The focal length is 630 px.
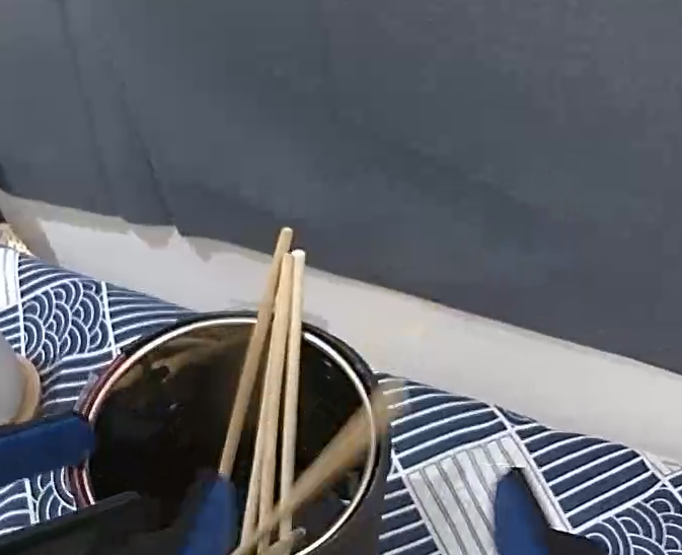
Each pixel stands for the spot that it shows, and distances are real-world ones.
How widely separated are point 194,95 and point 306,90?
0.084 metres

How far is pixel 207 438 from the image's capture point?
25.0cm

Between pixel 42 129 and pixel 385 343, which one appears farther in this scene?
pixel 42 129

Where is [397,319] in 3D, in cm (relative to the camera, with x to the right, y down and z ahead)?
(4.0, 2.9, 43.8)

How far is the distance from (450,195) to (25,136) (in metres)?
0.371

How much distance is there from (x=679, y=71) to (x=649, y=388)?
228 millimetres

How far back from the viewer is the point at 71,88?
0.427 metres

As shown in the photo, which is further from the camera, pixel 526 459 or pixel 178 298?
pixel 178 298

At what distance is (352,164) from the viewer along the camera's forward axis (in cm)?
37.8

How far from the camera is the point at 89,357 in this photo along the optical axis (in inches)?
16.20

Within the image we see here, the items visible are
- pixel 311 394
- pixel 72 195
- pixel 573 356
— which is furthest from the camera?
pixel 72 195

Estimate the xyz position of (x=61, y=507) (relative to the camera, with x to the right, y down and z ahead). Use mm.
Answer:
(-172, 137, 336)

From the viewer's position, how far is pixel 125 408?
0.214 metres

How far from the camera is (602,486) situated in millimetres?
341

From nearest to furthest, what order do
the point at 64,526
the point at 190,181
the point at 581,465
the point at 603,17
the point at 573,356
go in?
the point at 64,526 < the point at 603,17 < the point at 581,465 < the point at 573,356 < the point at 190,181

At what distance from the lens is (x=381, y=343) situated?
426 mm

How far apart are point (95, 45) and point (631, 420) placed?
1.455 ft

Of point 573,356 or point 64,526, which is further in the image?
point 573,356

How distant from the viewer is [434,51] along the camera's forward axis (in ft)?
0.994

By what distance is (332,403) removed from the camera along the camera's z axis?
0.220 metres

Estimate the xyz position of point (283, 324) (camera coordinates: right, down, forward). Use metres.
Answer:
(-0.020, 0.016, 0.217)

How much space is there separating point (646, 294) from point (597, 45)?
16.2 cm

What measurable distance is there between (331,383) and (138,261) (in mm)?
377
